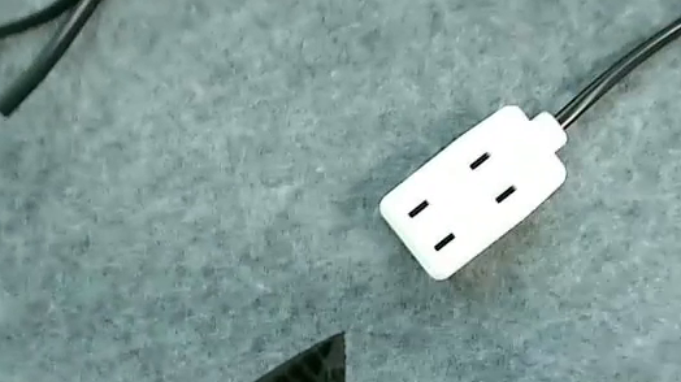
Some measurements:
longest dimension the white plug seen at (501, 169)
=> approx. 55 mm
